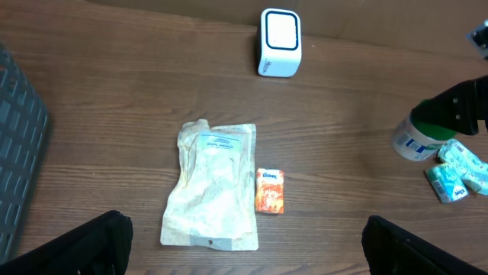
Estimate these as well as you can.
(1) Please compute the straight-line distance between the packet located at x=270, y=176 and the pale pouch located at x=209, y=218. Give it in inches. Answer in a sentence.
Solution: Going straight from the packet located at x=270, y=176 to the pale pouch located at x=209, y=218 covers 5.0in.
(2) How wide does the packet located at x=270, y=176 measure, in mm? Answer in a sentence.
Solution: Width-wise, the packet located at x=270, y=176 comes in at 48mm.
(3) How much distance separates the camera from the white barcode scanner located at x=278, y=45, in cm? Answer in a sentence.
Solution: Along the camera's viewing axis, the white barcode scanner located at x=278, y=45 is 51.7cm out.
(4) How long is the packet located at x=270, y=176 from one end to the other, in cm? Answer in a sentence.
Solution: The estimate for the length of the packet located at x=270, y=176 is 7.4cm.
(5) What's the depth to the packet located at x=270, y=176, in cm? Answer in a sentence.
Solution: In camera coordinates, the packet located at x=270, y=176 has a depth of 44.4cm.
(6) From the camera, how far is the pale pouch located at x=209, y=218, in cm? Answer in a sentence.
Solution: Measured from the camera, the pale pouch located at x=209, y=218 is 40.2cm away.
